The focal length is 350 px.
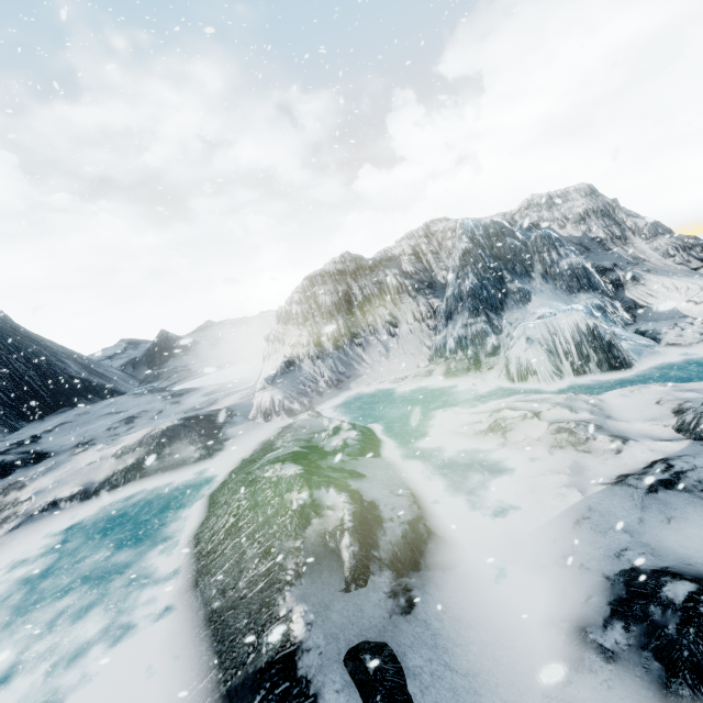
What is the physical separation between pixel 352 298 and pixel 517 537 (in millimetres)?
12730

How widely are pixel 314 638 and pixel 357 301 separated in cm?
1345

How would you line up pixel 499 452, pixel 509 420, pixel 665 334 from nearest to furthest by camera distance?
pixel 499 452 < pixel 509 420 < pixel 665 334

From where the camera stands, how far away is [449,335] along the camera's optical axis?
1334 cm

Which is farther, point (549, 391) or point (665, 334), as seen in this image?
point (665, 334)

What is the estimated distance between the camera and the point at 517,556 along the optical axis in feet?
14.8

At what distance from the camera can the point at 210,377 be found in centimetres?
2567

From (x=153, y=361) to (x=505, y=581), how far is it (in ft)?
129

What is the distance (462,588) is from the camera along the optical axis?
13.8 feet

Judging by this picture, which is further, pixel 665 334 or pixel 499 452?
pixel 665 334

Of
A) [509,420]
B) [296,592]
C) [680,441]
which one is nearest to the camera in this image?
[296,592]

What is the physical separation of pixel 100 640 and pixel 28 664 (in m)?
1.02

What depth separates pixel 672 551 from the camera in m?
3.87

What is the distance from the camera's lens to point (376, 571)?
4402 mm

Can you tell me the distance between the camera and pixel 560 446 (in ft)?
20.3

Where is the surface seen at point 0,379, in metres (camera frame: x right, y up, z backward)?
(-21.70, -1.73, -21.73)

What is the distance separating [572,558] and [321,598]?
9.89 ft

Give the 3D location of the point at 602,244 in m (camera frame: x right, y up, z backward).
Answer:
(11.26, 4.81, -15.77)

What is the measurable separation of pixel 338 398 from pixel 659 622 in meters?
9.92

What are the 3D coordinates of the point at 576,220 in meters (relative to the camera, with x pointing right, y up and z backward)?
(10.75, 6.28, -16.83)

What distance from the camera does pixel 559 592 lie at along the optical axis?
391 cm

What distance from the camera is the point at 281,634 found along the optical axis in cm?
386
